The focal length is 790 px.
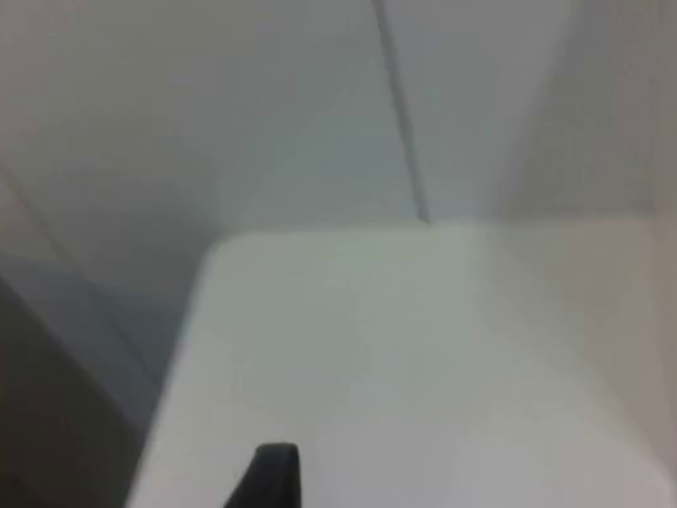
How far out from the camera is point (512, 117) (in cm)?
64.6

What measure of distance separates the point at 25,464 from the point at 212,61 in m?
0.894

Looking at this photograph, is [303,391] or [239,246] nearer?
[303,391]

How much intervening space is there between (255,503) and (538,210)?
0.656m

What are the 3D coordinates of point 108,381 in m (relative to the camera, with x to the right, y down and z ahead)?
(-0.309, 0.171, 1.058)

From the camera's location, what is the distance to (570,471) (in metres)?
0.554

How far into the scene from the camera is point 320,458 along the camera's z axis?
60.0 cm

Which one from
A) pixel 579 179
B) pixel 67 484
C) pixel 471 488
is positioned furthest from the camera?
pixel 67 484

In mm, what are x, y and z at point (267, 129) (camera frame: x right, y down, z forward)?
(-62, -108, 688)

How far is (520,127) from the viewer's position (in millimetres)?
653

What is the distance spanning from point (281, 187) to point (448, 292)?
0.184 m

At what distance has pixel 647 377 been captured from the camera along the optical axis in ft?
1.944

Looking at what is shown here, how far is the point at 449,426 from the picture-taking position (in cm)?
59.7

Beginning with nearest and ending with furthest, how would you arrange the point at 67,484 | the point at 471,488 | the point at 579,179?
the point at 471,488 < the point at 579,179 < the point at 67,484

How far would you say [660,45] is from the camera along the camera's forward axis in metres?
0.580

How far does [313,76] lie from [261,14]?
0.215ft

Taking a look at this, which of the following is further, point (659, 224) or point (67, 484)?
point (67, 484)

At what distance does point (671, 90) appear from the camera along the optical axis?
0.543 meters

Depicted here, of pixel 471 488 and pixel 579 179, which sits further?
pixel 579 179

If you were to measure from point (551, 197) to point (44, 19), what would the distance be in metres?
0.447

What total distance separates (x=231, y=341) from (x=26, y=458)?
73.3cm

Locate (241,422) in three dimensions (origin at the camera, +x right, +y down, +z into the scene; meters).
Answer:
(-0.078, 0.137, 0.637)

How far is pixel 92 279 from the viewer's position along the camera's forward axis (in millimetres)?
888
